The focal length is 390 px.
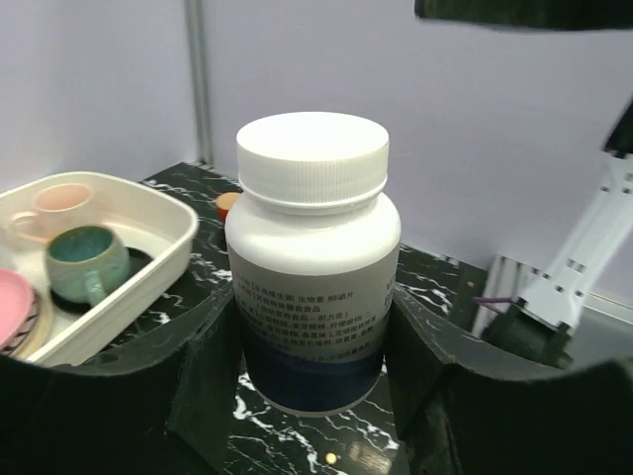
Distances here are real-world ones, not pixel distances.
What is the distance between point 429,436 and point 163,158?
93.0 centimetres

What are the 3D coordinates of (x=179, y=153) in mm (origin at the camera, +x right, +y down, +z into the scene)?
(-337, -212, 936)

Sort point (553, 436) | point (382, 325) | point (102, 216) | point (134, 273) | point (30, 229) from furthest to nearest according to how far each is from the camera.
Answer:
1. point (102, 216)
2. point (30, 229)
3. point (134, 273)
4. point (382, 325)
5. point (553, 436)

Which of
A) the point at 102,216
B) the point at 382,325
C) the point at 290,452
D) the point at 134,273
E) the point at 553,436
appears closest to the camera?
the point at 553,436

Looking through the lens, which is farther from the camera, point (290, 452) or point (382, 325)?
point (290, 452)

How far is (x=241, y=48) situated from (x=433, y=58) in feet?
1.307

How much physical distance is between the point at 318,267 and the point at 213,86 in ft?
2.953

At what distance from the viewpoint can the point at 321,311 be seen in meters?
0.101

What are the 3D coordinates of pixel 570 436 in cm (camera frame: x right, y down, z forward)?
(2.9, 2.3, 4.4)

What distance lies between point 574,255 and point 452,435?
42.0 centimetres

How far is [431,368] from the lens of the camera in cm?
8.4

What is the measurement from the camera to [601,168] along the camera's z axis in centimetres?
59.7

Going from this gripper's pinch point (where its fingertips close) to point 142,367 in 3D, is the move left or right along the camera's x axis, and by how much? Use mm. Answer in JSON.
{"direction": "left", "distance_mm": 28}

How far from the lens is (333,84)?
740 mm

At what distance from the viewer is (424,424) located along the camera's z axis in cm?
8.9

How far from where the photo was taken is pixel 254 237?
0.324 ft

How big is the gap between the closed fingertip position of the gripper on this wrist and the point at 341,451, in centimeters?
36.3

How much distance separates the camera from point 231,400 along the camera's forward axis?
0.402 ft

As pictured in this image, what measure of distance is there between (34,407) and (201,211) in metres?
0.780

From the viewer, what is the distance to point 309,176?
0.283 ft

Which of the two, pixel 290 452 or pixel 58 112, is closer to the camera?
pixel 290 452

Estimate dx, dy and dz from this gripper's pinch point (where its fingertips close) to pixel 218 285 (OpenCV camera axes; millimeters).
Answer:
(-160, 53, 476)

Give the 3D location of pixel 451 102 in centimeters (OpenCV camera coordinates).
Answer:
(22.7, -23.6, 65.3)

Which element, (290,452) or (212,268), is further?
(212,268)

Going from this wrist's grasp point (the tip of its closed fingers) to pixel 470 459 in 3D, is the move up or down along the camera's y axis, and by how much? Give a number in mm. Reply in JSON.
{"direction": "down", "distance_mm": 20}

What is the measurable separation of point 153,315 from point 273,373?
1.660 ft

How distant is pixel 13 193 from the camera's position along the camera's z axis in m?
0.614
